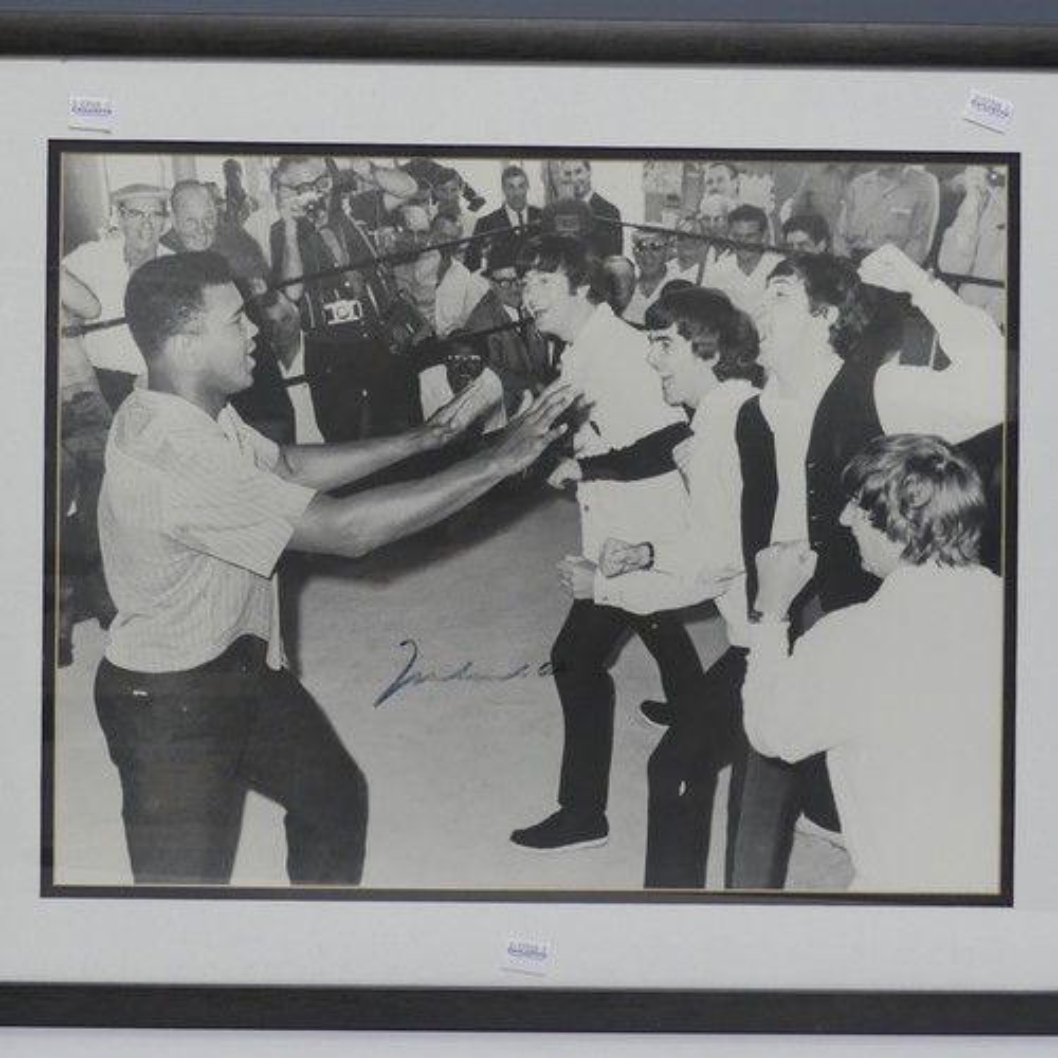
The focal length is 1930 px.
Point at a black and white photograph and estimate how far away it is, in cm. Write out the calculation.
Position in the image: (532, 521)
Opposite edges: (49, 521), (1014, 530)
Size in the image = sqrt((1014 - 49)^2 + (530 - 521)^2) = 965 px
Physical size: about 50.0 cm
Distance = focal length * physical size / size in the image = 1930 * 50.0 / 965 = 100.0 cm
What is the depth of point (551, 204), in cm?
100.4
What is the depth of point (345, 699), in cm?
99.8
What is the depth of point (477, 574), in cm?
100.2
